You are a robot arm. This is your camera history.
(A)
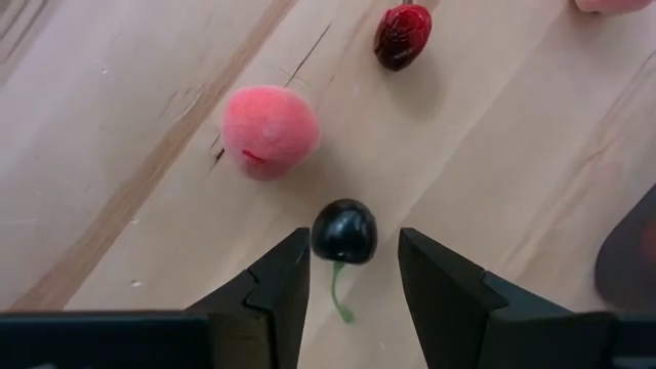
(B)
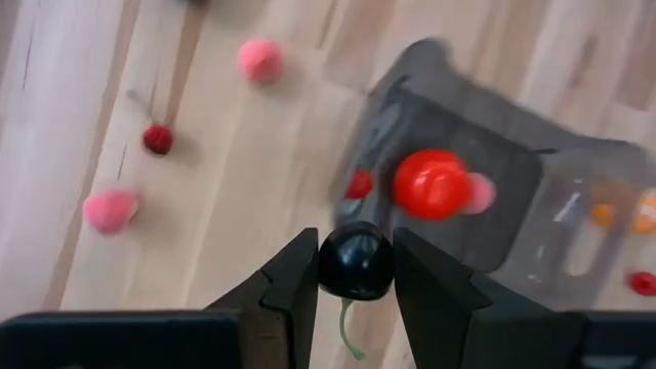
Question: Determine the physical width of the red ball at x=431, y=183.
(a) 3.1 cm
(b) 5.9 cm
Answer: b

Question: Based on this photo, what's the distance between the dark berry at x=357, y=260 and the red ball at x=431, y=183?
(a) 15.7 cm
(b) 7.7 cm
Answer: a

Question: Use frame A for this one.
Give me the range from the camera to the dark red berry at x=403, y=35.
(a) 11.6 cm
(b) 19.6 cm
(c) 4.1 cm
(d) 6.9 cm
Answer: a

